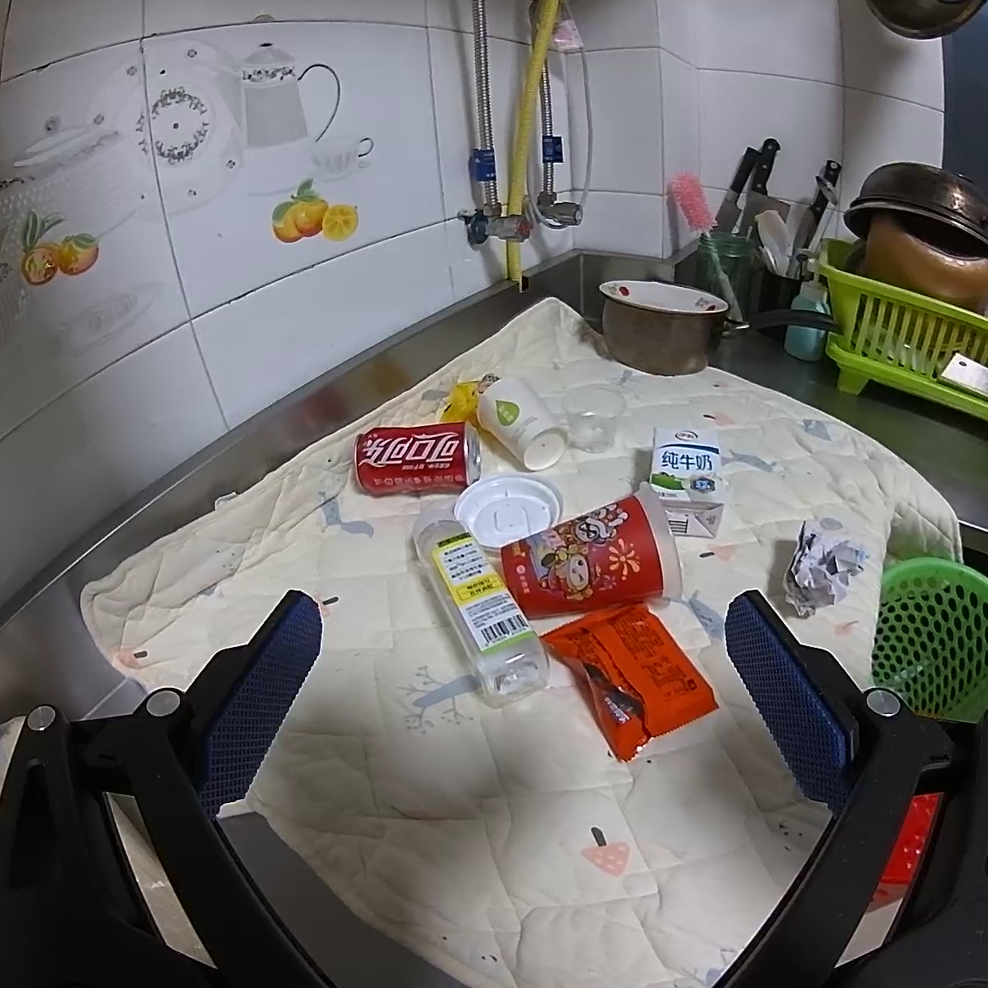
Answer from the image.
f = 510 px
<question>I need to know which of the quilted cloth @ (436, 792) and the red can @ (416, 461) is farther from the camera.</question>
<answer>The farther one is the red can.</answer>
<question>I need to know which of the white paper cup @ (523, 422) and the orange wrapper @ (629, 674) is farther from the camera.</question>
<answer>The farther one is the white paper cup.</answer>
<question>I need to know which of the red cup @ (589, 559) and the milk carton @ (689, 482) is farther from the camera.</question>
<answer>The farther one is the milk carton.</answer>
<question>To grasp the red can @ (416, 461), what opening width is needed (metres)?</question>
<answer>0.064 m or so.</answer>
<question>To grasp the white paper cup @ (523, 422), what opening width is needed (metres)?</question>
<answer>About 0.058 m.</answer>
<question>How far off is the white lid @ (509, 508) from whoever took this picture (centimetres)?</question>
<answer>Looks like 45.6 cm.</answer>
